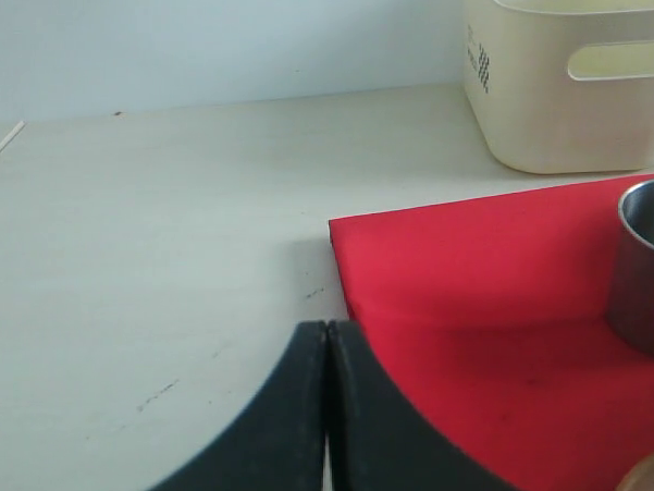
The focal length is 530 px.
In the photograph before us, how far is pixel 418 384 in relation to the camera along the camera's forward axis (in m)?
0.303

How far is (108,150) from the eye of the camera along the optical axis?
58.7cm

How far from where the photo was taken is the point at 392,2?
0.594 meters

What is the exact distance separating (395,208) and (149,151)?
11.25 inches

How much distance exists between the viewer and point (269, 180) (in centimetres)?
51.0

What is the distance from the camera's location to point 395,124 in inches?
22.81

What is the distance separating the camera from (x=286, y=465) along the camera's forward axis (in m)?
0.066

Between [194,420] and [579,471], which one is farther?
[194,420]

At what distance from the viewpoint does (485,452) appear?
26.9 centimetres

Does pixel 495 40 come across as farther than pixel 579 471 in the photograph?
Yes

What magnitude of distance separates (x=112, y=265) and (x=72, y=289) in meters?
0.034

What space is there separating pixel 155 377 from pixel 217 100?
1.366 ft

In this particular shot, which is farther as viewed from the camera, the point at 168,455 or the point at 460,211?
the point at 460,211

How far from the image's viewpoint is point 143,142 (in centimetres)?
59.7

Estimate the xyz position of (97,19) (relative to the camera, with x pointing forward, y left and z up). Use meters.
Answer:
(0.592, 0.257, 0.254)

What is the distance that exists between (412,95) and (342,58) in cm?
9.6

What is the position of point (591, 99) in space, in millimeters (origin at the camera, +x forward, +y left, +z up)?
(423, -209, 115)
